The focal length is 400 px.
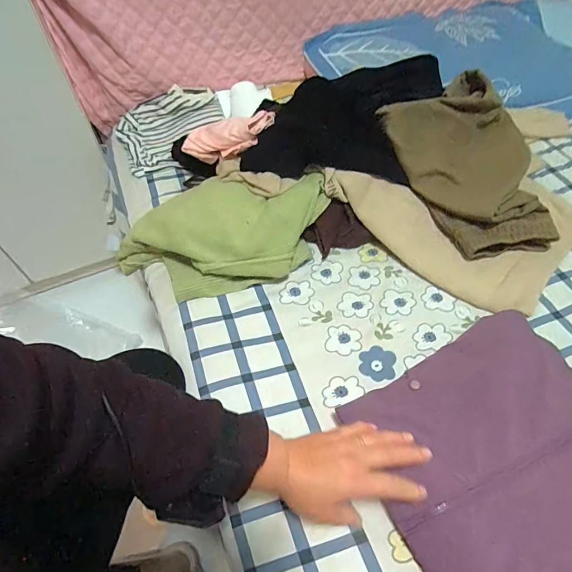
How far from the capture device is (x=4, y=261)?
109.1 centimetres

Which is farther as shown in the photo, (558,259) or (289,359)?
(558,259)

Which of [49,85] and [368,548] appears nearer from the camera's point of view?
[368,548]

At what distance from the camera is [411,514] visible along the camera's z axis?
1.453 ft

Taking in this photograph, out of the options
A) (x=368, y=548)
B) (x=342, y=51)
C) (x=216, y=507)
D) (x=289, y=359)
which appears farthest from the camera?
(x=342, y=51)

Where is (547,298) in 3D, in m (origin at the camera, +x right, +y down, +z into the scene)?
(0.440, 0.021, 0.667)

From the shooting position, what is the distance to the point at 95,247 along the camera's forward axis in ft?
3.720

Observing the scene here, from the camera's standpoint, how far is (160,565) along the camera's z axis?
0.653m

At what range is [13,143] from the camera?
928 millimetres

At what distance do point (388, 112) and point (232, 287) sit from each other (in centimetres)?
42.8

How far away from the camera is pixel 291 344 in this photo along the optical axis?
636mm

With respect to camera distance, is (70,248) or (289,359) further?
(70,248)

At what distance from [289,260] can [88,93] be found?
27.00 inches

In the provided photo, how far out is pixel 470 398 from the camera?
52.0 centimetres

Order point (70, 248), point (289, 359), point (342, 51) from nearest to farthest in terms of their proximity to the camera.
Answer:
point (289, 359), point (342, 51), point (70, 248)

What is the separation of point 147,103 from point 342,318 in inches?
28.00

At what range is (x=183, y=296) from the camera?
2.251 feet

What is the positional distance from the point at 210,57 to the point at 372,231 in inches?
24.53

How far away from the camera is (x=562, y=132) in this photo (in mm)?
944

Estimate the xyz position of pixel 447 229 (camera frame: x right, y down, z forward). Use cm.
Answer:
(29.2, -10.2, 71.6)

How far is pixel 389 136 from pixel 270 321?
0.406 meters

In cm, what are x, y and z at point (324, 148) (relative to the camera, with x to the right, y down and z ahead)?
(7.3, -26.1, 75.0)

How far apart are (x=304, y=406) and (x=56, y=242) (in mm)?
914
